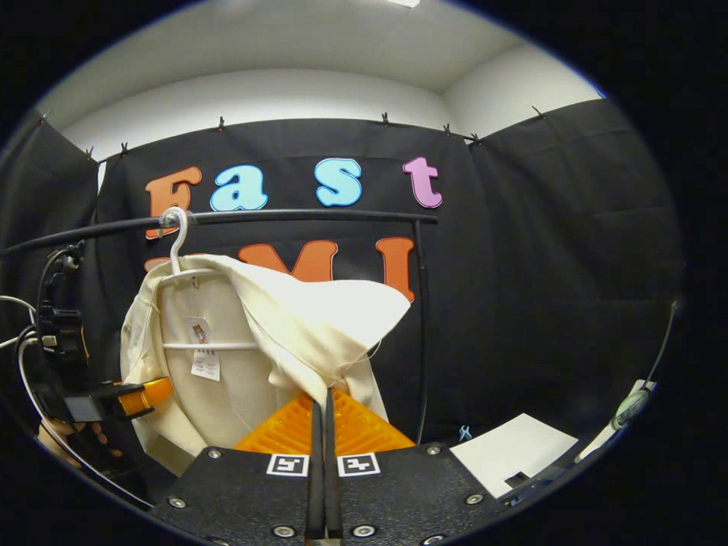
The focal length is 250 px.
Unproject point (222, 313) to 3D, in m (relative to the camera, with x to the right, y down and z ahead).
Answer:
(-0.162, 0.054, 0.242)

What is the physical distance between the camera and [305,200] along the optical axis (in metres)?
0.891

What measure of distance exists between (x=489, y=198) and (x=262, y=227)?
1.198 metres

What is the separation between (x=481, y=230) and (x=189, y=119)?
1694 millimetres

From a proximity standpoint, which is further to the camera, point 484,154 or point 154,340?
point 484,154

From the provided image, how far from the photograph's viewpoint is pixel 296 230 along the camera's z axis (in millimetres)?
872

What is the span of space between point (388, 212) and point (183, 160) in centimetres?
101.3

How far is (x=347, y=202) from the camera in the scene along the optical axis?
0.933 metres

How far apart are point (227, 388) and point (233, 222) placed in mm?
248

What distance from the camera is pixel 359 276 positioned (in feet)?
3.016

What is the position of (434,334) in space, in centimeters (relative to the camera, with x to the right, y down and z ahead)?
(31.9, 30.0, 100.2)

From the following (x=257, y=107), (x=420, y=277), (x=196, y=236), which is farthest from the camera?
(x=257, y=107)

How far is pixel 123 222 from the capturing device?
18.4cm

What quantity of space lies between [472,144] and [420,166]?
1.919 ft

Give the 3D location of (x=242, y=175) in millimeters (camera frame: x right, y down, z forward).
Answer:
(-485, -469, 838)

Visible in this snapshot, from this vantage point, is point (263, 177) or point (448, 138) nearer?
point (263, 177)

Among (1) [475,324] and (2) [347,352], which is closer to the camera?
(2) [347,352]

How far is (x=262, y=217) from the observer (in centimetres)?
29.6

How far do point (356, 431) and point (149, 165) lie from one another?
1.349m

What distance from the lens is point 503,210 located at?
1.131 metres

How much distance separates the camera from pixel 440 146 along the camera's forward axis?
3.745ft

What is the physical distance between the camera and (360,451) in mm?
73

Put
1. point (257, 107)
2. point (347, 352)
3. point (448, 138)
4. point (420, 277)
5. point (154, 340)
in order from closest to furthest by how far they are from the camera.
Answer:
1. point (347, 352)
2. point (154, 340)
3. point (420, 277)
4. point (257, 107)
5. point (448, 138)
